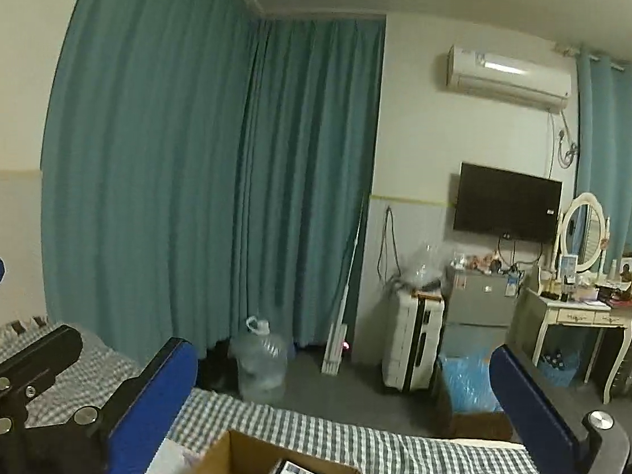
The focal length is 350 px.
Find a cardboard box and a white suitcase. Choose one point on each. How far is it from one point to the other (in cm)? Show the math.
Cardboard box: at (239, 457), depth ≈ 47.7 cm
White suitcase: at (417, 319), depth ≈ 184.0 cm
Offset across the image ≈ 56.8 cm
Depth offset = 184.0 − 47.7 = 136.3 cm
Straight-line distance = √(offset across the image² + depth offset²) = √(56.8² + 136.3²) = 147.7 cm
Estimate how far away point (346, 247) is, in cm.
230.6
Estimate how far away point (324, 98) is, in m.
2.232
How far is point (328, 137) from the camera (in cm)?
225.9
